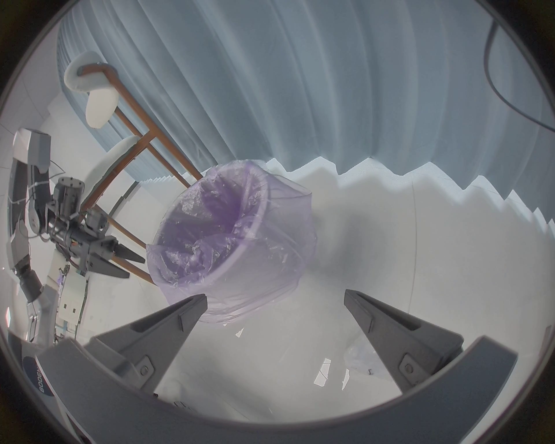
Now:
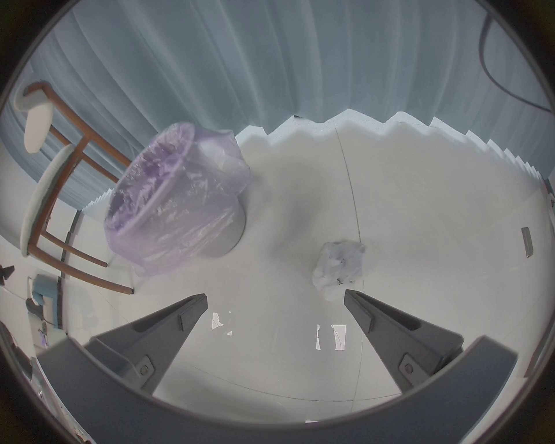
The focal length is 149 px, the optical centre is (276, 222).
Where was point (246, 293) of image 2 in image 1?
[275, 340]
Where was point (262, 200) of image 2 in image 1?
[318, 251]
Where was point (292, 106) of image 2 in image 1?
[371, 148]
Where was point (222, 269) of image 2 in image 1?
[258, 307]
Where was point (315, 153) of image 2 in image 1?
[386, 210]
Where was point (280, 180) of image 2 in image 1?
[342, 233]
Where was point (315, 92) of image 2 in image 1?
[401, 142]
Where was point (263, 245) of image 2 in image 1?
[306, 301]
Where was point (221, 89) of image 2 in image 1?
[299, 114]
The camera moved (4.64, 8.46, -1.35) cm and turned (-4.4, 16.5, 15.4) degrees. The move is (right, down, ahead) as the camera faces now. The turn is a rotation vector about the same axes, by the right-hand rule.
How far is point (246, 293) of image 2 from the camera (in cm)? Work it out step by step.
Match in image 1: (275, 340)
Lens distortion: too large to triangulate
Estimated depth ≈ 29.8 cm
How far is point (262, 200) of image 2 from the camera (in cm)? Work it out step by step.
Match in image 1: (318, 251)
Lens distortion: small
Corrected for the turn = (318, 251) rotated by (4.4, -16.5, -15.4) degrees = (279, 232)
Parallax in y = 232 − 200 = 32 px
Pixels from centre = 232 − 222 = 10 px
Depth = (focal length × move down − pixels from centre × move ahead) ÷ parallax = (149 × 8.46 − 10 × (-1.35)) ÷ 32 = (1260.54 − (-13.5)) ÷ 32 = 1274.04 ÷ 32 = 39.8 cm
